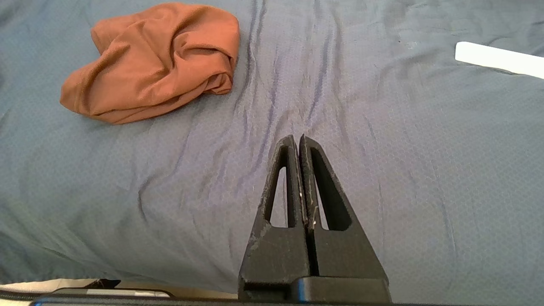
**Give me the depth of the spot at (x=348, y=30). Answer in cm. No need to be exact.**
54

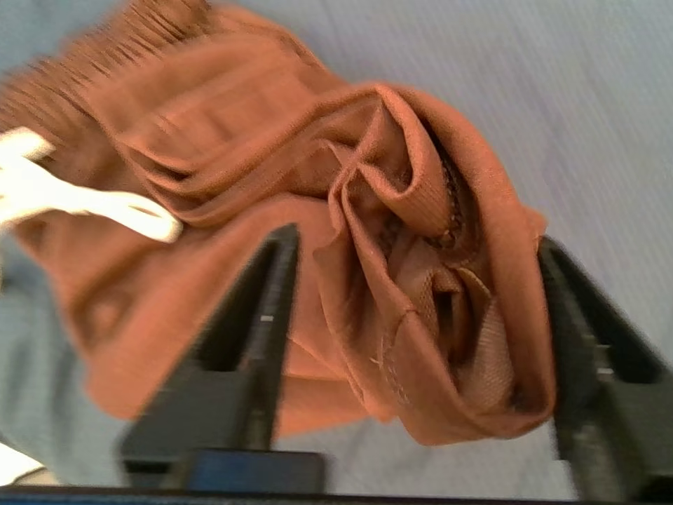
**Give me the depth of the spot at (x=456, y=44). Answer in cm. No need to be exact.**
34

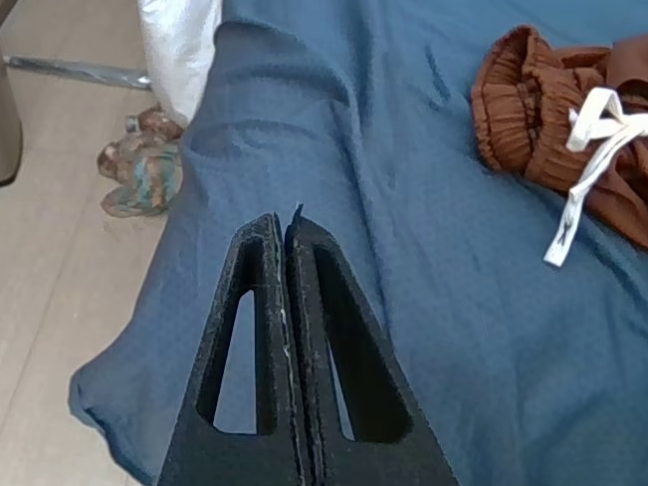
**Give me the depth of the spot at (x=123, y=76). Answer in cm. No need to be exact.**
135

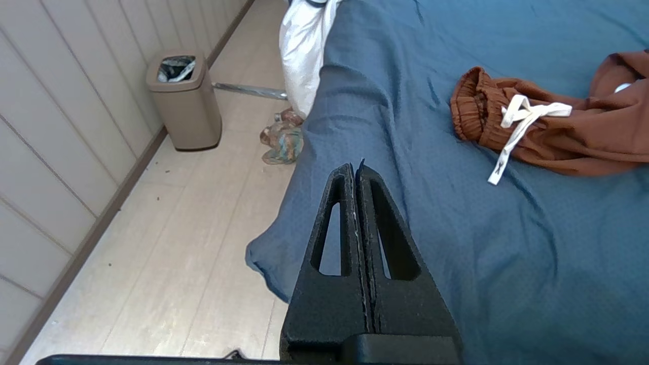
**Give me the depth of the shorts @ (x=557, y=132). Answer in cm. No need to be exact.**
39

